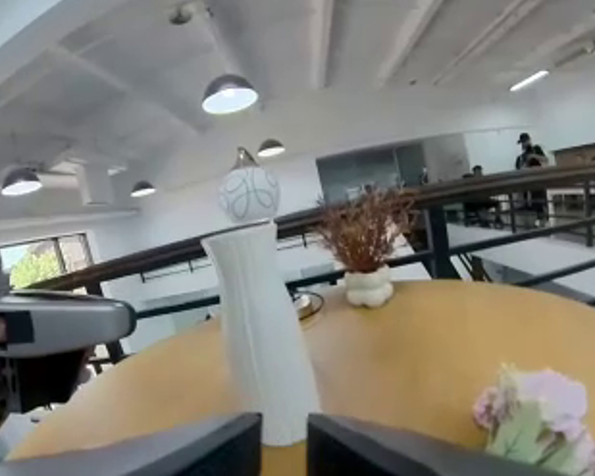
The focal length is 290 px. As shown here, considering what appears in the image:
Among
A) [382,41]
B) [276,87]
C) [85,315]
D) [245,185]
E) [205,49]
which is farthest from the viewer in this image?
[276,87]

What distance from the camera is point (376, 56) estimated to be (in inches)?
195.62

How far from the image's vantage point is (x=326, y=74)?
539.2 cm

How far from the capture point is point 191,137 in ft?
19.350

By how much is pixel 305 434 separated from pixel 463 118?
7290mm

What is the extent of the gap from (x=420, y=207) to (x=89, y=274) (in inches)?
48.42

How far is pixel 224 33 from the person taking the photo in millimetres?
3491

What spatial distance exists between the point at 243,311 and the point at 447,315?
41.8cm

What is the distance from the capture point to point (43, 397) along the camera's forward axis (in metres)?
0.134

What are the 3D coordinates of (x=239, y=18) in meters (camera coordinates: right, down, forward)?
(-0.700, -2.877, 3.334)

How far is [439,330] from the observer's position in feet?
1.476

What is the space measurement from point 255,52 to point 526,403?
5.085 m

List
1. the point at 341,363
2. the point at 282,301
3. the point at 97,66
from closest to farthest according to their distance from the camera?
the point at 282,301
the point at 341,363
the point at 97,66

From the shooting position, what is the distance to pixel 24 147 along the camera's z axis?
3.506 metres

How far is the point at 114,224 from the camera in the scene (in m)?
5.821

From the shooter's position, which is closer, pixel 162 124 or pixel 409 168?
pixel 162 124

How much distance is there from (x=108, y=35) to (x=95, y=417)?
3.885 metres

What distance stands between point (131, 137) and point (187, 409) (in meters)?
6.016

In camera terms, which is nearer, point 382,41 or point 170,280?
point 382,41

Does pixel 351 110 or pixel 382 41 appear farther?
pixel 351 110

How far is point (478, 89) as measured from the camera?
5739 millimetres

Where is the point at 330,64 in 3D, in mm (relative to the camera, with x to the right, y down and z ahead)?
(626, -3218, 5073)

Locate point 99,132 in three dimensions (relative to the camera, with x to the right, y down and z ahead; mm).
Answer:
(-3406, -1945, 4363)
